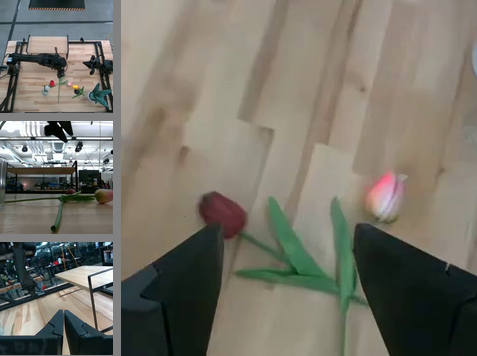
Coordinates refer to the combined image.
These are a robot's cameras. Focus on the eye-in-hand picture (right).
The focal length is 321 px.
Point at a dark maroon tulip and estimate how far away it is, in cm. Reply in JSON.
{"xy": [222, 212], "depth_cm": 29.2}
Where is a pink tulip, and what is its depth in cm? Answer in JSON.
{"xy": [384, 194], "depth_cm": 29.7}
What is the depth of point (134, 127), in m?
0.330
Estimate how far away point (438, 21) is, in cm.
36.8
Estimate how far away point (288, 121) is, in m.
0.339
